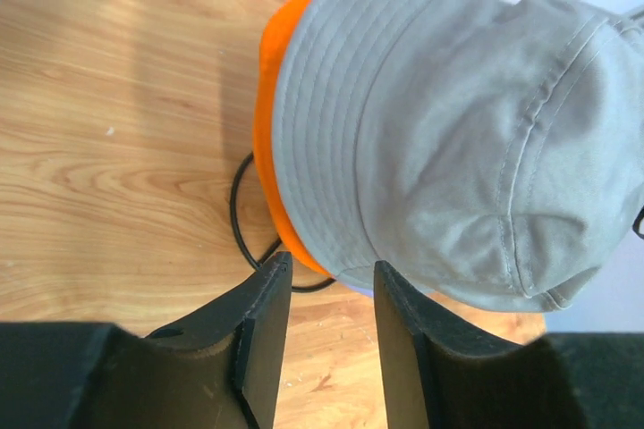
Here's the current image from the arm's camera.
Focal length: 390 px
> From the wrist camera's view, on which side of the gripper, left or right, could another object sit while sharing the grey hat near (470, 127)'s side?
Right
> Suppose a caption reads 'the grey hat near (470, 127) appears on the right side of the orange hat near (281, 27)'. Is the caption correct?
Yes
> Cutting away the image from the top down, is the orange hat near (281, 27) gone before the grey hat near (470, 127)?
Yes
